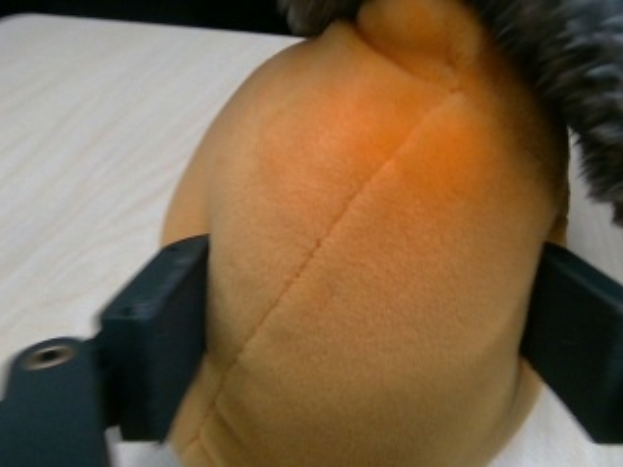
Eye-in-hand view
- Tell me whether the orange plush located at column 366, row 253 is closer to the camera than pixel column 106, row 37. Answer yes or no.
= yes
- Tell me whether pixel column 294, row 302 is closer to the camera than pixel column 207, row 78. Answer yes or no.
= yes
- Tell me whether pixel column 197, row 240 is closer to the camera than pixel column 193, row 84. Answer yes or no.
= yes
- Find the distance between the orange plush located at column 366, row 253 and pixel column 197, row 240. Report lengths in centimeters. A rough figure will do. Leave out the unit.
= 4
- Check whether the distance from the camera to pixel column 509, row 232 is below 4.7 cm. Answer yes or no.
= no
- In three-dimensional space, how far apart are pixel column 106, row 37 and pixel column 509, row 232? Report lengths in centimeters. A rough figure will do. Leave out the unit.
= 47
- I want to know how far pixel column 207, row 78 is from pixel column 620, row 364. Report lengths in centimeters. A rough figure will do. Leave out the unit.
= 35
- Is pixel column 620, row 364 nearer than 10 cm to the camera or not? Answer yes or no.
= yes
